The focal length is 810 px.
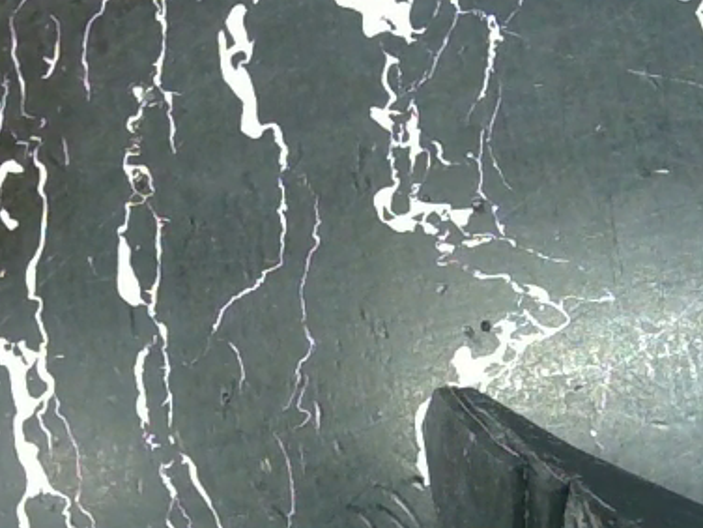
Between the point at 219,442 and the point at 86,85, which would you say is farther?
the point at 86,85

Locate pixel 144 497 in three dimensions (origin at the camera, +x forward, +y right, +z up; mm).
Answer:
(266, -71, -79)

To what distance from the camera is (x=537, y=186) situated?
9.84 inches

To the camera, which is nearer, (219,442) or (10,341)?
(219,442)

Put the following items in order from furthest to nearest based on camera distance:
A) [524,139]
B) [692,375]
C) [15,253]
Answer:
1. [15,253]
2. [524,139]
3. [692,375]

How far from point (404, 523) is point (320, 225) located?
9.7 cm

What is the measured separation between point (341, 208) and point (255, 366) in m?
0.059

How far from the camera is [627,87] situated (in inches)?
9.79

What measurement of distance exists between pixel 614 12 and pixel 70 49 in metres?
0.201

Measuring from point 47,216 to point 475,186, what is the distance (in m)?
0.163

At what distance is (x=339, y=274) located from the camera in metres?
0.263

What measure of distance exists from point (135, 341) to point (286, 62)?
0.111 m

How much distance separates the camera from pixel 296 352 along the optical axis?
0.262 meters

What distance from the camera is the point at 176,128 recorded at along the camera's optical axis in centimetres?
29.5

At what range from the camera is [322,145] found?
0.275 m

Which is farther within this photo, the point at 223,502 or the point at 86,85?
the point at 86,85

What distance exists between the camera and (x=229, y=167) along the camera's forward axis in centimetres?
28.4

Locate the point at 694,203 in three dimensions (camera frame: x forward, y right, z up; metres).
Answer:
(0.236, 0.093, 0.016)

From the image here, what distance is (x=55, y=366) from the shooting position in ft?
0.949

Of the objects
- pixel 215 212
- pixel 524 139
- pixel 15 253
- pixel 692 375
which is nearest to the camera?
pixel 692 375

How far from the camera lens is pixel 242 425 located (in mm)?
261

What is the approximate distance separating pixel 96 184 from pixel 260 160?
68mm

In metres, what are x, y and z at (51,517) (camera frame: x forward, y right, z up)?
(0.276, -0.108, -0.091)
